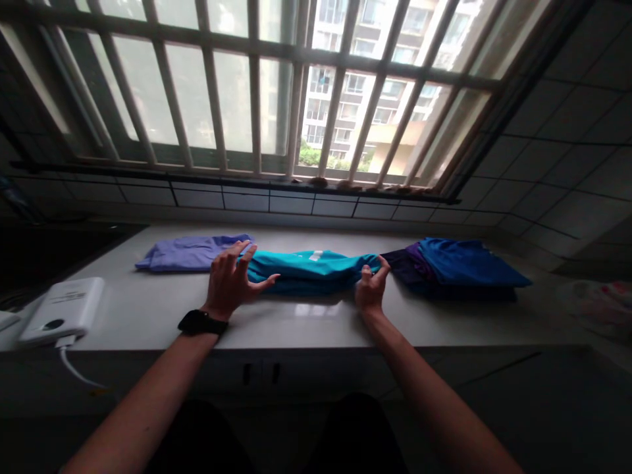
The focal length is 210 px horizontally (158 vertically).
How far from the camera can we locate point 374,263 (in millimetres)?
453

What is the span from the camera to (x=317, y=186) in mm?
680

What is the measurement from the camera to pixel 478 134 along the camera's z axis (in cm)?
61.5

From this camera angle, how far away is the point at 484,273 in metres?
0.47

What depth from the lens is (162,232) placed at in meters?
0.60

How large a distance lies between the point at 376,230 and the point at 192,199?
67.5 centimetres

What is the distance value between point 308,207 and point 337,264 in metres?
0.36

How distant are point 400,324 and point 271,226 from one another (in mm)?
551

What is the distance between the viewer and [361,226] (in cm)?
79.8

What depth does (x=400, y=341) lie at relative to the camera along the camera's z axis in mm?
316

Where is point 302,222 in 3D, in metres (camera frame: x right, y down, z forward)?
(-0.051, -0.069, 0.763)

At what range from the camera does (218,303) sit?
328mm

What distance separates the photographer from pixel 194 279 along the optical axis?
0.45m

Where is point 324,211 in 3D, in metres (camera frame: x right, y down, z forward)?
(0.029, -0.121, 0.741)

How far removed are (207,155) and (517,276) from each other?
89.3 cm

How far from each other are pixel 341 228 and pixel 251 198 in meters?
0.35

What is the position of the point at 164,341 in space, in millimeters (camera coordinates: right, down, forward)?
(-244, 223, 316)
